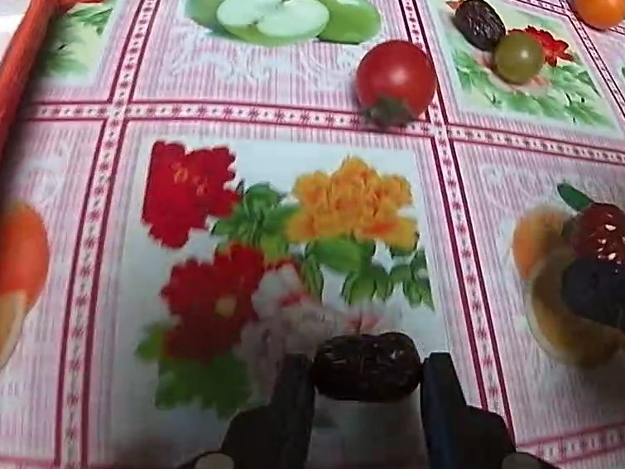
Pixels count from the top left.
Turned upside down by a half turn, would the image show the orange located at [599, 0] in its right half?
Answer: no
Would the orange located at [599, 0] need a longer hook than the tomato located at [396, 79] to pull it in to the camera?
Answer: yes
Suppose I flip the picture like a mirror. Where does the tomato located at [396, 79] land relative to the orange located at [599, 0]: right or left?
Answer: right
